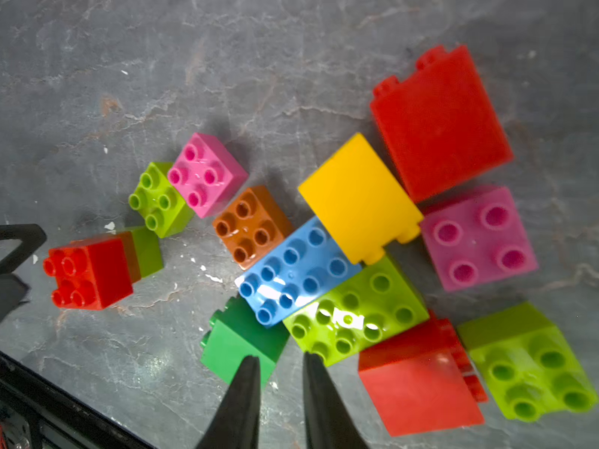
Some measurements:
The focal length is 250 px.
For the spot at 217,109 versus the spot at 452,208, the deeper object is the spot at 217,109.
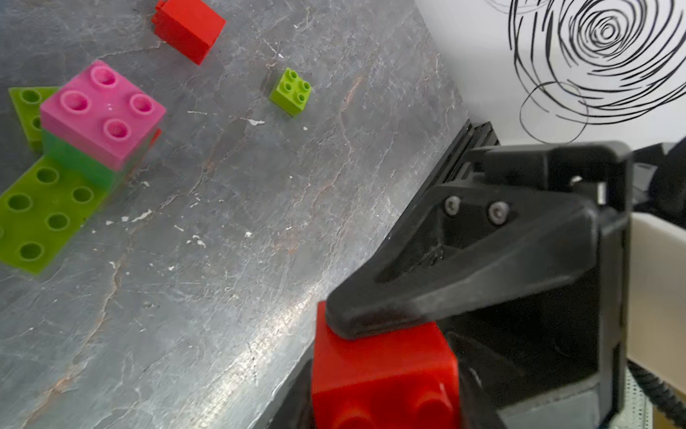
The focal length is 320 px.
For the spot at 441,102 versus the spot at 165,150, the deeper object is the spot at 441,102.
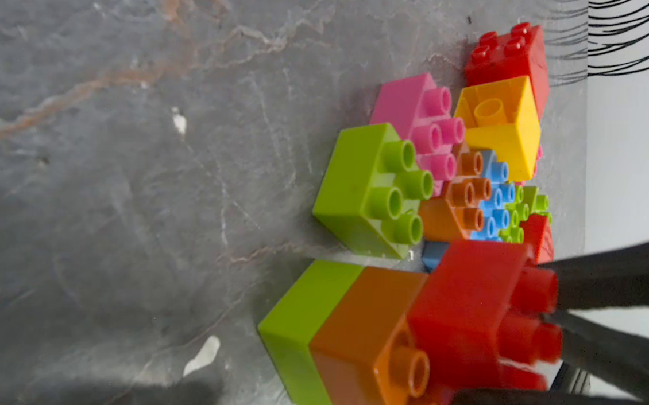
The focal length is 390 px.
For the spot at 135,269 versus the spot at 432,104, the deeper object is the spot at 432,104.
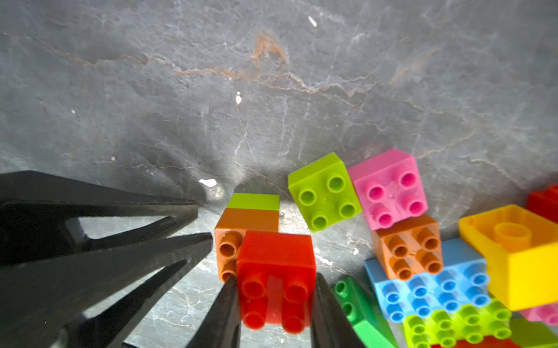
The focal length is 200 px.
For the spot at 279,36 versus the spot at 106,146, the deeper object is the spot at 106,146.
